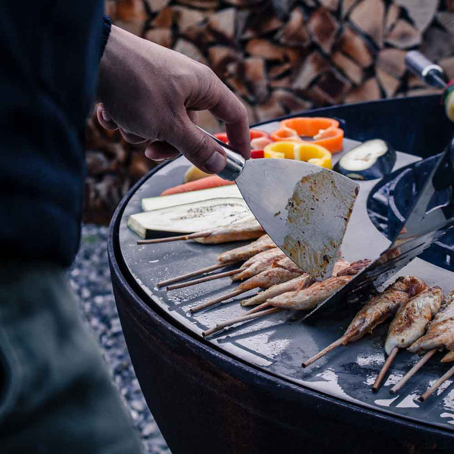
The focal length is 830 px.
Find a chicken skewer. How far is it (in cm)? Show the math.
Position in the image: (265, 305)
Edge pixels: (203, 335), (368, 261)
Size in pixels = √((368 - 203)² + (335 - 261)²) = 181 px
Physical size ≈ 17.1 cm
Depth = focal length · physical size / size in pixels = 830 · 17.1 / 181 = 78.4 cm
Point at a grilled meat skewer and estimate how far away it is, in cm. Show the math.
Position in the image: (375, 312)
Edge pixels: (303, 366), (420, 279)
Size in pixels = √((420 - 303)² + (366 - 279)²) = 146 px
Physical size ≈ 13.5 cm
Depth = focal length · physical size / size in pixels = 830 · 13.5 / 146 = 76.7 cm
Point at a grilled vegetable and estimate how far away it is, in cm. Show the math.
Position in the image: (190, 217)
Edge pixels: (127, 226), (248, 209)
Size in pixels = √((248 - 127)² + (226 - 209)²) = 122 px
Physical size ≈ 14.2 cm
Depth = focal length · physical size / size in pixels = 830 · 14.2 / 122 = 96.6 cm
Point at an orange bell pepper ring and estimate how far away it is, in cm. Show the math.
Position in the image: (312, 130)
Edge pixels: (271, 133), (343, 135)
Size in pixels = √((343 - 271)² + (135 - 133)²) = 72 px
Physical size ≈ 10.4 cm
Depth = focal length · physical size / size in pixels = 830 · 10.4 / 72 = 119.9 cm
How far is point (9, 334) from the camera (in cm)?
47.7
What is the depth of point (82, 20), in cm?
49.0
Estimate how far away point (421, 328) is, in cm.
74.5
